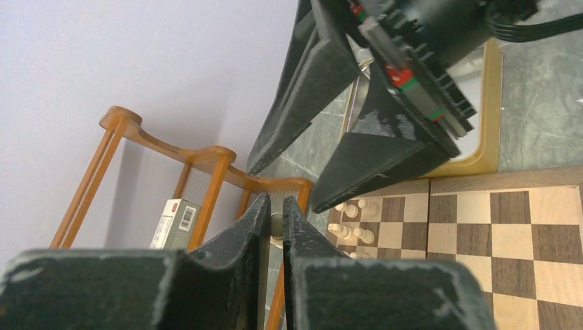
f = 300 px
**Check whether the distance from the camera to the surface at (x=65, y=33) exceeds 0.7 m. (yes/no)**
no

**Give the depth of the surface at (x=94, y=56) relative to the camera.**
roughly 0.456 m

**Is the surface at (x=150, y=157) less than 0.3 m away from where the picture was taken? (yes/no)**
no

**Next: the surface at (x=465, y=146) or the surface at (x=133, y=48), which is closer to the camera?**
the surface at (x=465, y=146)

